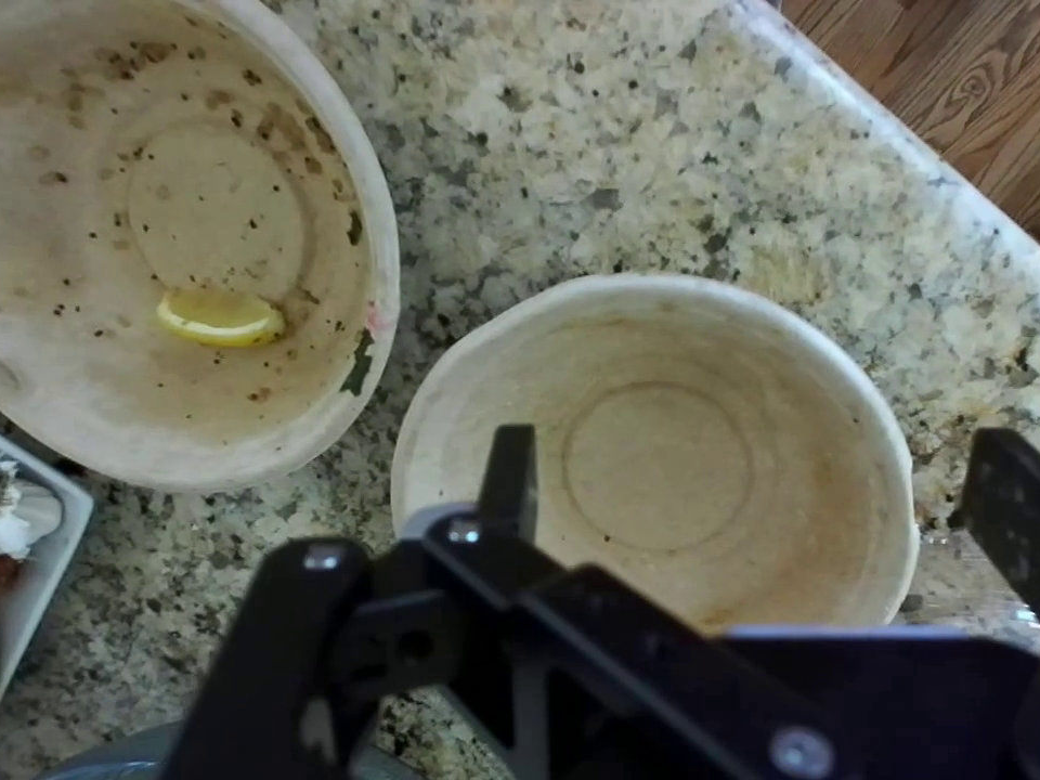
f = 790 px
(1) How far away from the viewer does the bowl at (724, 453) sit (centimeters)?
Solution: 35.9 cm, roughly.
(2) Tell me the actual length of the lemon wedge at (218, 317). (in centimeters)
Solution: Somewhere around 5.6 cm.
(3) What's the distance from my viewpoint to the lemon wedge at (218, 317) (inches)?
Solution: 14.1 in from the camera.
